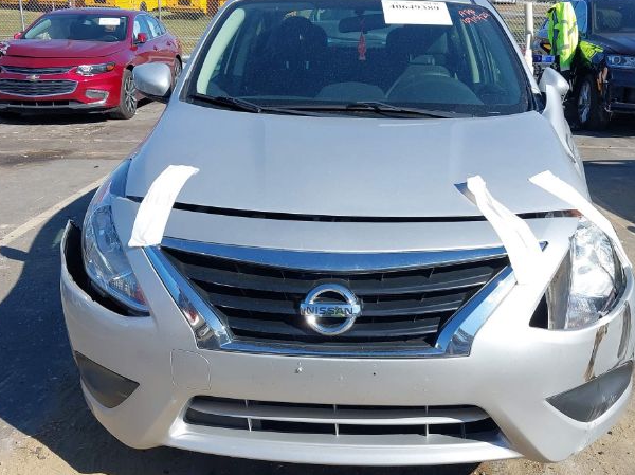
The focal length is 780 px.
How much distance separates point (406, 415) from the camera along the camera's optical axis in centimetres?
236

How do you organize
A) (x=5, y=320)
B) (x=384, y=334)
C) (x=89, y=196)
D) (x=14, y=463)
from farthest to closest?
(x=89, y=196) > (x=5, y=320) > (x=14, y=463) > (x=384, y=334)

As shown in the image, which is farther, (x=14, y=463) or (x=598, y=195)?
(x=598, y=195)

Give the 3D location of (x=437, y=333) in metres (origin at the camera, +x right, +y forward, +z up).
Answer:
(0.36, 2.31, -0.29)

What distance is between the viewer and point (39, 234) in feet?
19.1

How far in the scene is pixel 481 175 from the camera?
2.74 m

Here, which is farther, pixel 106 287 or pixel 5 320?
pixel 5 320

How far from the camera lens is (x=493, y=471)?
2.98 m

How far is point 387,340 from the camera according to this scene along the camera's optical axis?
2337 millimetres

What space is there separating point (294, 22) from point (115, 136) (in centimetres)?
673

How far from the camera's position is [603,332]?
96.8 inches

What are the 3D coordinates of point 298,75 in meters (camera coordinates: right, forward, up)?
(-0.09, 3.70, 0.76)

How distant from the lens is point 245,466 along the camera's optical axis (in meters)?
2.99

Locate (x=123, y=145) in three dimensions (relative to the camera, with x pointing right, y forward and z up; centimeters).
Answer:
(-236, 959, 112)

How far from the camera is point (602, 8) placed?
11.2 meters

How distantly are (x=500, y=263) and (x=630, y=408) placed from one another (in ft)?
4.94

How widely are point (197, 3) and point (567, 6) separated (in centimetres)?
3359

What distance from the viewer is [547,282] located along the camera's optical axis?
2350mm

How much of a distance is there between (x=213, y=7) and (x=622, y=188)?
29119 mm

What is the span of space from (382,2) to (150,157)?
176cm

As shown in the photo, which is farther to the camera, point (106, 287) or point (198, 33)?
point (198, 33)

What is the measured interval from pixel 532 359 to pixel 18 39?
11.1 m

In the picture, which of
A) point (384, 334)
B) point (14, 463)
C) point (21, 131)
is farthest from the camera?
point (21, 131)
